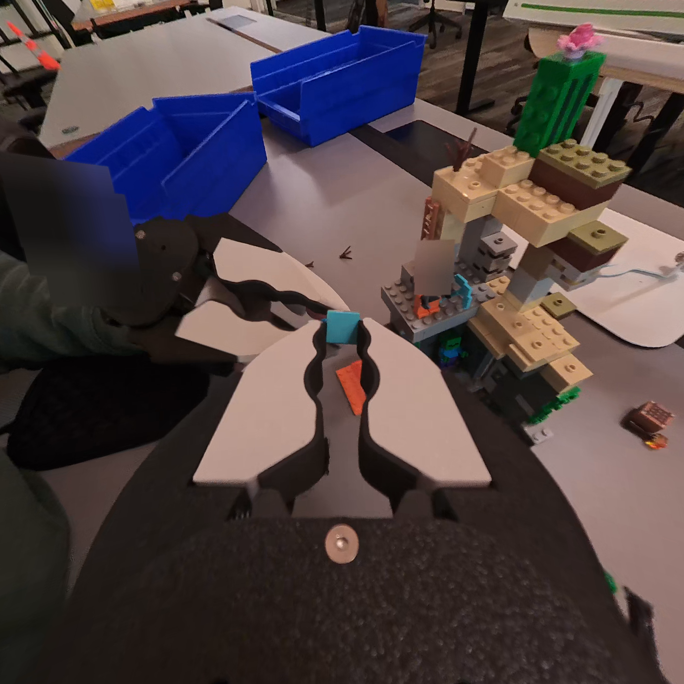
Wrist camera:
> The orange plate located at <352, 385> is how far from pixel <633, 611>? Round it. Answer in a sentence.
As the crow flies, pixel <633, 611> to the orange plate located at <352, 385> is 23 centimetres.
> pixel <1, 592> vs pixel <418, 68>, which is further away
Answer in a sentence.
Given pixel <1, 592> and pixel <418, 68>, the farther one from the lens is pixel <418, 68>.
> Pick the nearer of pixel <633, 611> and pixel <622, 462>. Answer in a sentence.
The nearer to the camera, of pixel <633, 611> and pixel <622, 462>, is pixel <633, 611>.
